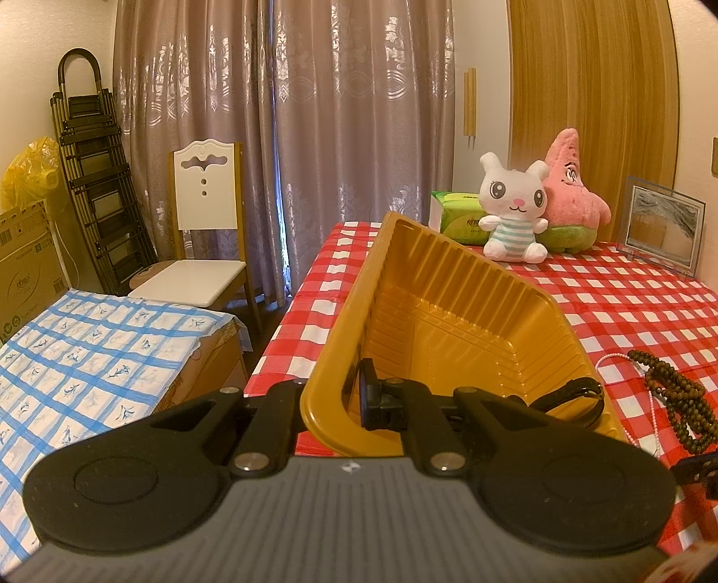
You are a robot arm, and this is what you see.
closest between the spot at column 495, row 276 and the spot at column 314, row 35: The spot at column 495, row 276
the spot at column 159, row 269 z-depth: 1.7 m
less depth (the spot at column 121, row 345 vs the spot at column 339, row 495): The spot at column 339, row 495
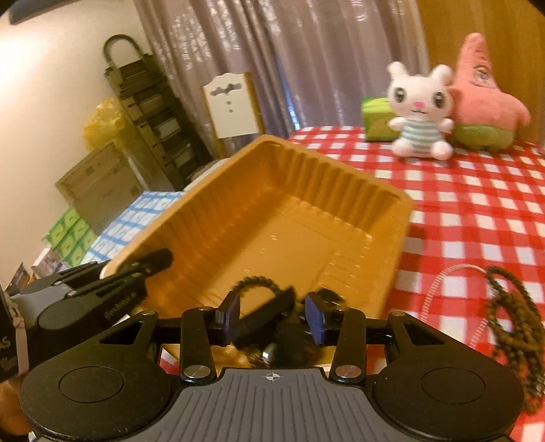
closest between the spot at column 314, row 180 and the spot at column 301, row 48: The spot at column 314, row 180
the spot at column 424, row 244 z-depth: 0.3 m
less depth (the spot at column 278, row 169 vs the spot at column 155, row 77): The spot at column 278, row 169
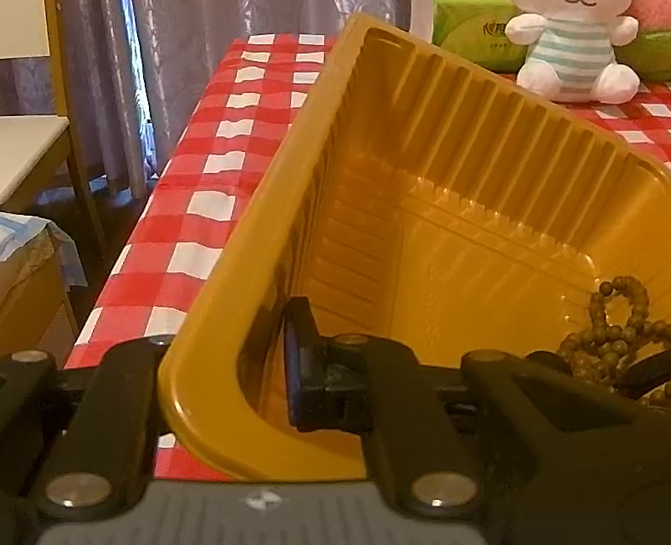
closest between the spot at column 101, row 3 and the spot at column 265, row 242: The spot at column 265, row 242
the spot at column 110, row 70 z-depth: 1.5 m
less depth (the spot at column 204, row 203 vs the spot at column 86, row 18): The spot at column 204, row 203
